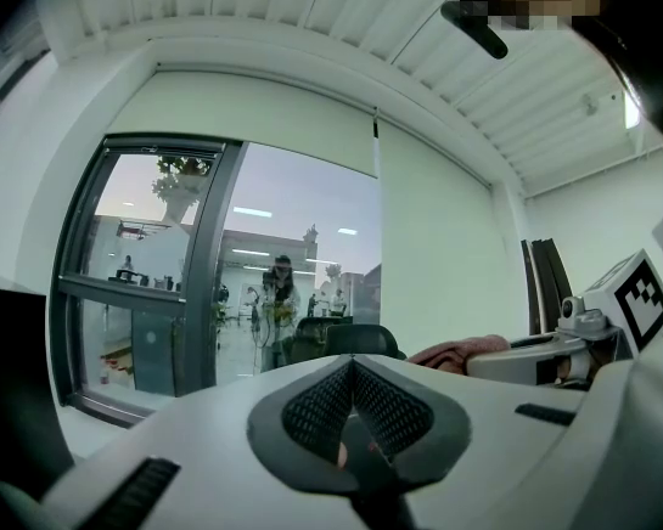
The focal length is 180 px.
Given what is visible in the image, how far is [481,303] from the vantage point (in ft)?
4.007

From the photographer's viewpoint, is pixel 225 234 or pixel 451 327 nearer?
pixel 225 234

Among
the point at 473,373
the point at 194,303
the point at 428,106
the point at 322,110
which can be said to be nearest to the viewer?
the point at 473,373

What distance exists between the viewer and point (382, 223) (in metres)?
1.017

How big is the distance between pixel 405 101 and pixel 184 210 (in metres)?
1.703

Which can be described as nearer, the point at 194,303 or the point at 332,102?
the point at 194,303

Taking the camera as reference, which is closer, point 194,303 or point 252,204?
point 194,303

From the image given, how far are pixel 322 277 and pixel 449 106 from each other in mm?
2001

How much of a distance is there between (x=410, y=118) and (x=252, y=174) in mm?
1387

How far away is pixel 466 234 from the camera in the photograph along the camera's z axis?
1306mm

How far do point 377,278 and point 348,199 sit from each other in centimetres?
48.3

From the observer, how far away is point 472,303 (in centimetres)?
118.0

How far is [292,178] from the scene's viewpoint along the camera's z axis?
0.943 m

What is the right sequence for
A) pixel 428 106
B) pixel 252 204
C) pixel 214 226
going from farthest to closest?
1. pixel 428 106
2. pixel 252 204
3. pixel 214 226

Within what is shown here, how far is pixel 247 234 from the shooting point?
0.852m

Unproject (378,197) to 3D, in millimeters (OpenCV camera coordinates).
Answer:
(290, -422, 1077)

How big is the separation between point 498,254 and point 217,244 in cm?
238.2

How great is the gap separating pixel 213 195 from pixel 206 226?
0.164 meters

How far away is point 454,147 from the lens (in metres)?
1.428

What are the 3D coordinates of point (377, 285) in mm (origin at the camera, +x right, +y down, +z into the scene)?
(257, 113, 999)

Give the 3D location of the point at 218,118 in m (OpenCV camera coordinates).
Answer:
(-0.655, -0.817, 0.796)

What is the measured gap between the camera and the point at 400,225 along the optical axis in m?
1.056

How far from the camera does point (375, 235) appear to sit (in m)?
1.036
